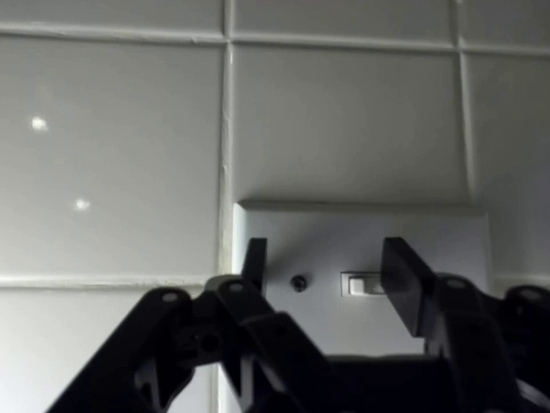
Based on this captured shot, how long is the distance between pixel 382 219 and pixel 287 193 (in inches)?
1.69

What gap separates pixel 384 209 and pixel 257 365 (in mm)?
109

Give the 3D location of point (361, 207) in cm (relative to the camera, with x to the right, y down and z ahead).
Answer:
(3.8, 0.1, 18.7)

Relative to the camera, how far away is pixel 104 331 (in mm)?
168

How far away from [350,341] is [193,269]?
0.071 meters

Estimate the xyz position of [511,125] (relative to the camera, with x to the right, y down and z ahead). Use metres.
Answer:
(0.111, -0.038, 0.206)

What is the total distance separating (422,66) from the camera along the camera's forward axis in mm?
205

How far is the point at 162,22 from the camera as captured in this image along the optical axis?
0.192 m

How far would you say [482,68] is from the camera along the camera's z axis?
209 mm

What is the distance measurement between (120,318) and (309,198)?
9.5 cm

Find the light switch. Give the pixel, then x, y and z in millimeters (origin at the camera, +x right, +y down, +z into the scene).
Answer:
(361,285), at (36, 33, 177)

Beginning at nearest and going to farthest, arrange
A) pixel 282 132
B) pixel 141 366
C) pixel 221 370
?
pixel 141 366, pixel 221 370, pixel 282 132

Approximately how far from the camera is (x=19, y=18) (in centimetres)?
18.4

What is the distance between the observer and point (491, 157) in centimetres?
20.2

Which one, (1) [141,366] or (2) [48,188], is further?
(2) [48,188]

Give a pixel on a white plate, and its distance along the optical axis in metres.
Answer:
(321,241), 0.180 metres

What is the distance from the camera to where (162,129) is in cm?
18.4

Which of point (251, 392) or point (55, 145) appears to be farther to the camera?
point (55, 145)

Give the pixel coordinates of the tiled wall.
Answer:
[98, 160]

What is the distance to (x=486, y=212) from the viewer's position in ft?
0.640
